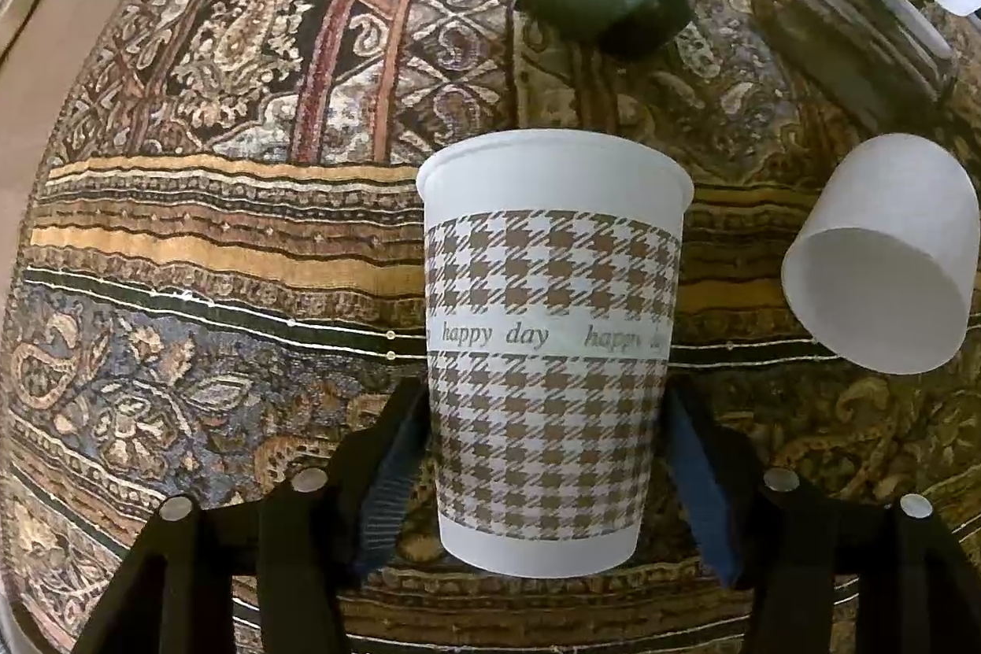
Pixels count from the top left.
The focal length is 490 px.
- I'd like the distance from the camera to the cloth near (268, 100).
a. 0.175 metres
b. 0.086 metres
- a. 0.175 metres
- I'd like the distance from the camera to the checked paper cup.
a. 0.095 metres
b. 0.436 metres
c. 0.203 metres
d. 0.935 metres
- a. 0.095 metres
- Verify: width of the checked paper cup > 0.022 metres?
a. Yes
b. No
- a. Yes
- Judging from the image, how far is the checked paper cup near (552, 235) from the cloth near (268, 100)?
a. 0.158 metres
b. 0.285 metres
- a. 0.158 metres
